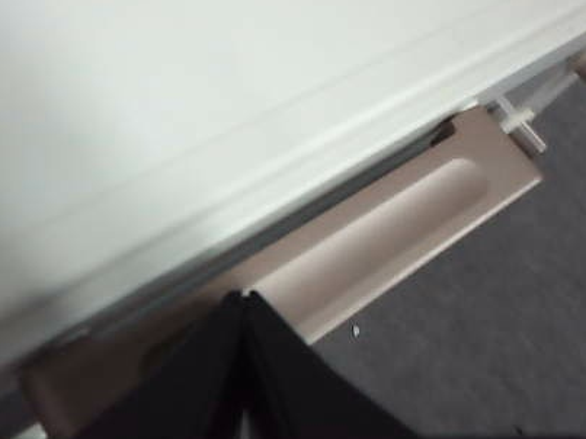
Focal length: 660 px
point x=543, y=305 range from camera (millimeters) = 391
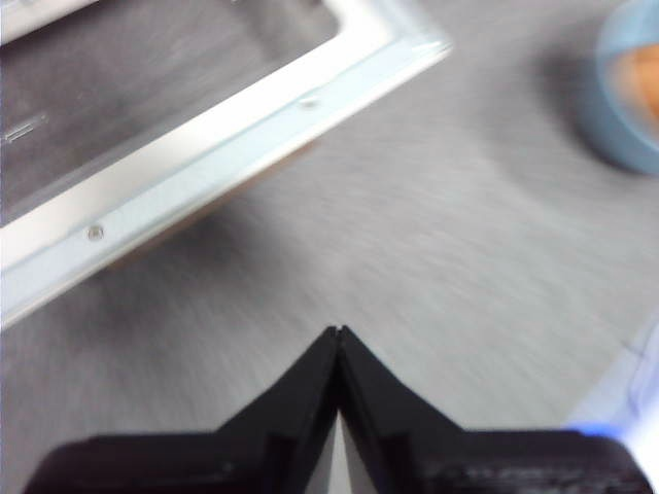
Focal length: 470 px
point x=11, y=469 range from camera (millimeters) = 229
